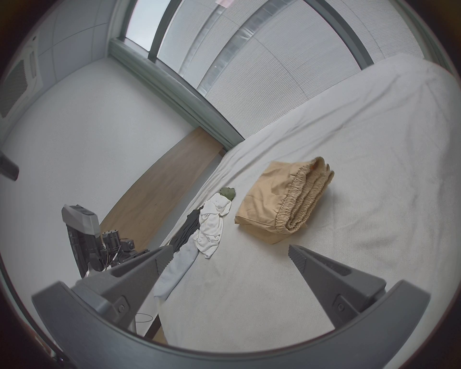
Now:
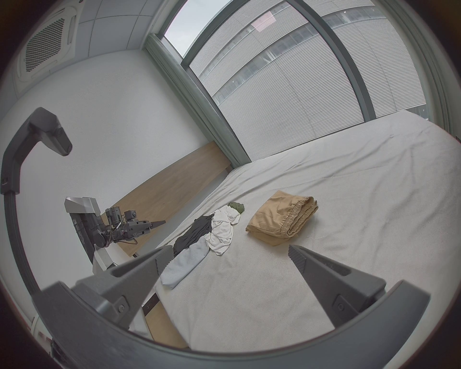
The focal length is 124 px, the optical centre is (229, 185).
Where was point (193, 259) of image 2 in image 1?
[183, 265]
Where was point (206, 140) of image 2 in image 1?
[191, 127]
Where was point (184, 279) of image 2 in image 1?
[175, 288]
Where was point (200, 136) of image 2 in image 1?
[184, 125]
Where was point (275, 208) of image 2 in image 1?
[269, 186]
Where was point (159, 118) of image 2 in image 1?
[136, 116]
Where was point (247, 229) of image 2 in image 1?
[236, 221]
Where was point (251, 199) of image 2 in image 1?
[244, 180]
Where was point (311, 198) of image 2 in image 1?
[320, 160]
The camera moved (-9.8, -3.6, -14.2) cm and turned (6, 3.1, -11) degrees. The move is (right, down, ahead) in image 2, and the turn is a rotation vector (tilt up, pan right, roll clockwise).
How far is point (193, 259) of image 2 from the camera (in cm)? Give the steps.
In image 1: (183, 265)
Lens distortion: too large to triangulate
Estimated depth ~ 52.4 cm
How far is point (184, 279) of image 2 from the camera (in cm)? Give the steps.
In image 1: (175, 288)
Lens distortion: too large to triangulate
Estimated depth ~ 44.7 cm
